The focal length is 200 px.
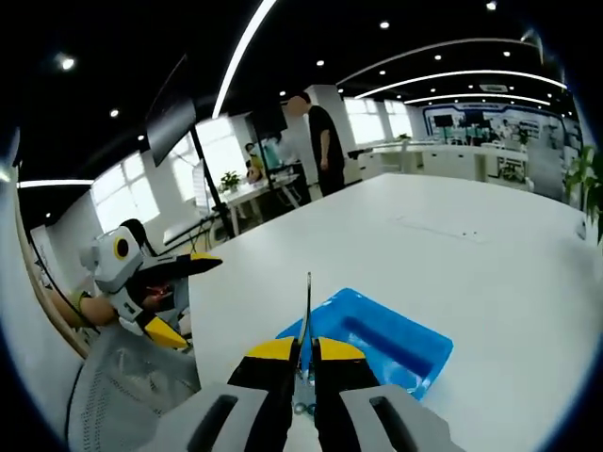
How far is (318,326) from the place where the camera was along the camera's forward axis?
0.808ft

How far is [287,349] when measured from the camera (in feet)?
0.277

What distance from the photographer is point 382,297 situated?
294mm

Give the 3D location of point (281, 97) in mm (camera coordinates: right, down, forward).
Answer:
(-509, -3182, 3529)

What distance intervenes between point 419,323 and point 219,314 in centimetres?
36.2

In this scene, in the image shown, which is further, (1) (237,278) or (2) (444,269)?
(1) (237,278)

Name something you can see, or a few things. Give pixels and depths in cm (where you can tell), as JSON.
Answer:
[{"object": "tweezers", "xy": [307, 315]}, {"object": "container", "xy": [392, 341], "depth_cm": 20.7}]

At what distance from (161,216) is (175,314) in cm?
353.2

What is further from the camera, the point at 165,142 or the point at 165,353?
the point at 165,142

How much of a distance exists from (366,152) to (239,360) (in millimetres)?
3328

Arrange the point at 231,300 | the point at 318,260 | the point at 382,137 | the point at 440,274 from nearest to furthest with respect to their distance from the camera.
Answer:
the point at 440,274
the point at 231,300
the point at 318,260
the point at 382,137

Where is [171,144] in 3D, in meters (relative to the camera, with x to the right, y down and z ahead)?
(-0.595, -0.434, 0.664)

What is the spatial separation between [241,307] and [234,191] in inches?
102.36

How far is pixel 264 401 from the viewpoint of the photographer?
46mm

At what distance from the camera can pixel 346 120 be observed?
354.6 centimetres

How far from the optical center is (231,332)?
1.004 feet

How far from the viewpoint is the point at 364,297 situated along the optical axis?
235 millimetres

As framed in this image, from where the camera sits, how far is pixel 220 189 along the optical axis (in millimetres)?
3053
